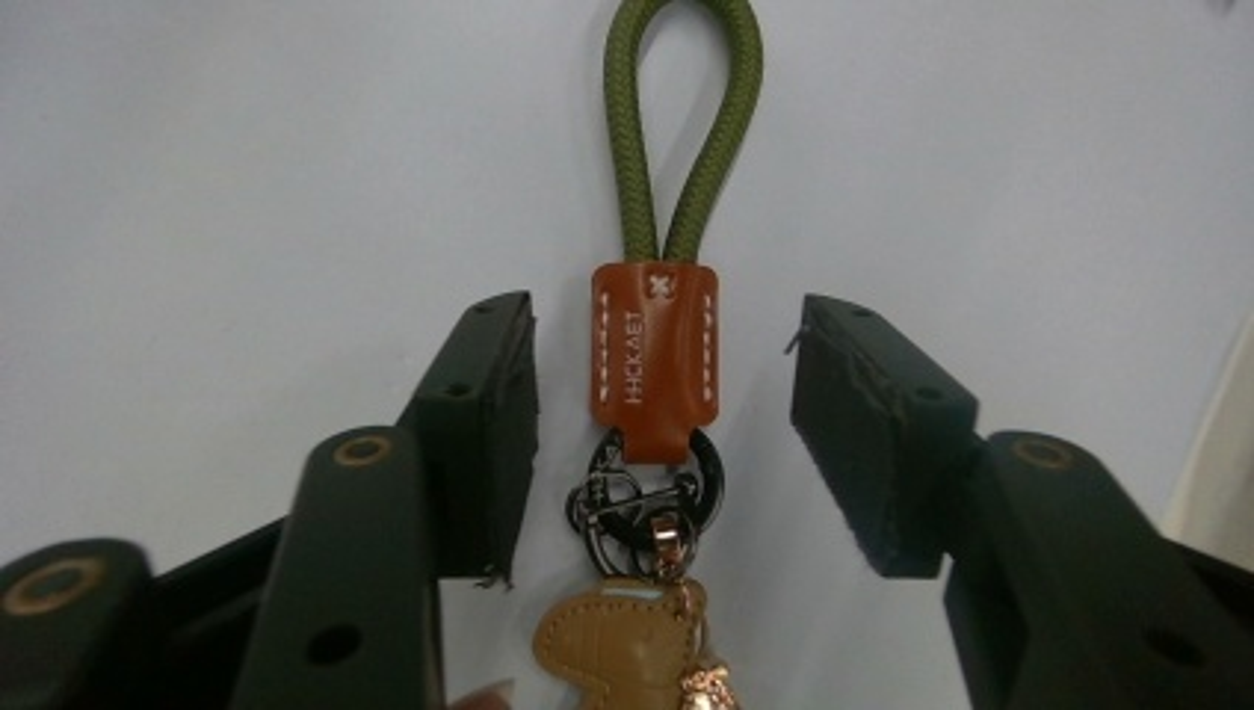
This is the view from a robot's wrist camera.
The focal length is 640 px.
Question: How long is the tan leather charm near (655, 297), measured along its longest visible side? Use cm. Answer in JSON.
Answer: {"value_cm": 4.0}

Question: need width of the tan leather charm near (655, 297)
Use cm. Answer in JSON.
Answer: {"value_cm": 2.5}

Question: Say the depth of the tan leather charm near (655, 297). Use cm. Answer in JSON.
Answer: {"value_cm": 12.8}

